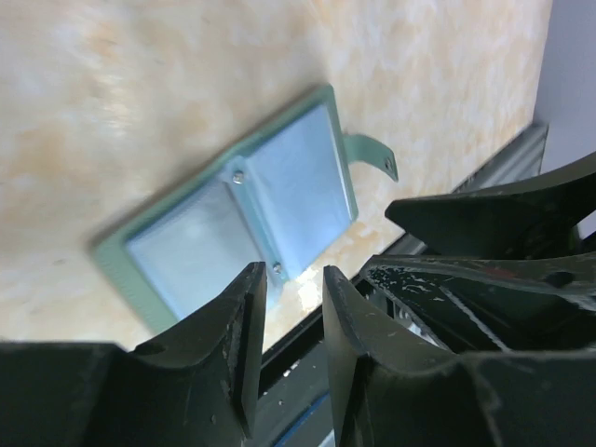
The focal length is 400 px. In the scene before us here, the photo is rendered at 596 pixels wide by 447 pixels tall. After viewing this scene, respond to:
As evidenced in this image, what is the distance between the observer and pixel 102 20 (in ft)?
0.489

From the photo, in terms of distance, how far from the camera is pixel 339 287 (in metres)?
0.117

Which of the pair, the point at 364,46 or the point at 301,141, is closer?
the point at 301,141

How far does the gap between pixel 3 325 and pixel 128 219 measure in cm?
6.3

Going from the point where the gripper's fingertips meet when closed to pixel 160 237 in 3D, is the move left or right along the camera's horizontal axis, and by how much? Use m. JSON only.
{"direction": "left", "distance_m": 0.061}

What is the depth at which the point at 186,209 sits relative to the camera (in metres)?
0.189

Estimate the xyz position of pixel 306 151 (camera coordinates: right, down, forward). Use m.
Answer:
(0.005, -0.041, 0.231)

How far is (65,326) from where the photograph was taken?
174 mm

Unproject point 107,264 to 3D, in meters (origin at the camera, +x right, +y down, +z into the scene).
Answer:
(-0.085, 0.018, 0.177)

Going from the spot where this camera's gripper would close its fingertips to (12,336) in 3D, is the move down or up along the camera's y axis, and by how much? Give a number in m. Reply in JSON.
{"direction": "down", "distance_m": 0.027}

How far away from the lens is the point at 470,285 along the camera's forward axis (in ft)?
0.549

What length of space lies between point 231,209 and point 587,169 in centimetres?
17.0

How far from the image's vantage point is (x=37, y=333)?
0.166 metres

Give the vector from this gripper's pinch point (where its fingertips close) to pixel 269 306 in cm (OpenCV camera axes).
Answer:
(-1.6, 3.5, 11.6)

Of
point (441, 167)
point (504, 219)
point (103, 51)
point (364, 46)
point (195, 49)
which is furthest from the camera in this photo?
point (441, 167)

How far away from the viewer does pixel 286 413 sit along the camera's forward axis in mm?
321

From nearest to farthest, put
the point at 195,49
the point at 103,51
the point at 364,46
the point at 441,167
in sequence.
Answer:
the point at 103,51 < the point at 195,49 < the point at 364,46 < the point at 441,167

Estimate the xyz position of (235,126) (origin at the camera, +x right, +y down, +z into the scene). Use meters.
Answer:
(-0.032, -0.050, 0.206)

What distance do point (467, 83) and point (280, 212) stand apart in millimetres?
252

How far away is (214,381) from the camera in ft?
0.198

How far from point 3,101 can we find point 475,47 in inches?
14.51

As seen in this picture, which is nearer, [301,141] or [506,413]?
[506,413]

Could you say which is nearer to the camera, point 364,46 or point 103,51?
point 103,51

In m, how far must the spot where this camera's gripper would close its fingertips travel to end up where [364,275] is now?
0.058

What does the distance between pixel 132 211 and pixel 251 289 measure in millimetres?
95

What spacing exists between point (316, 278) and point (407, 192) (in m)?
0.123

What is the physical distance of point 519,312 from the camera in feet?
0.538
